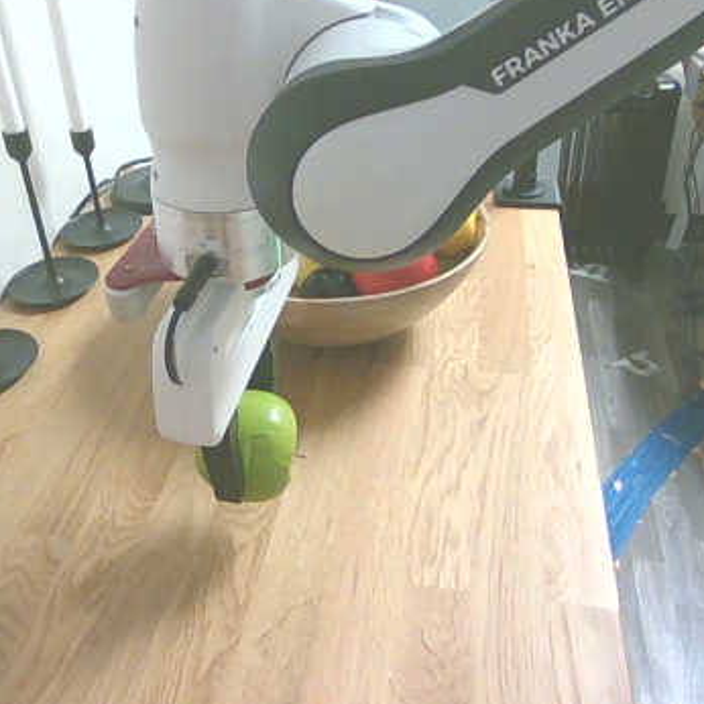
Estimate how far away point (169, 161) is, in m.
0.44
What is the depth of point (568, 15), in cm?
31.1
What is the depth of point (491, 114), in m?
0.33
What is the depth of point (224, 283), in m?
0.47
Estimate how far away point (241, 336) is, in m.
0.48
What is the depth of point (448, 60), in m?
0.32
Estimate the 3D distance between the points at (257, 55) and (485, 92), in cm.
13.4
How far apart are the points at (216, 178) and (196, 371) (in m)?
0.10
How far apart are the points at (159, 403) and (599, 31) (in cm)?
29.0
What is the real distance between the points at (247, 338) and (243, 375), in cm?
2.2
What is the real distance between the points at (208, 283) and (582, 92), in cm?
23.0
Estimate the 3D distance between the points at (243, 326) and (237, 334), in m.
0.01
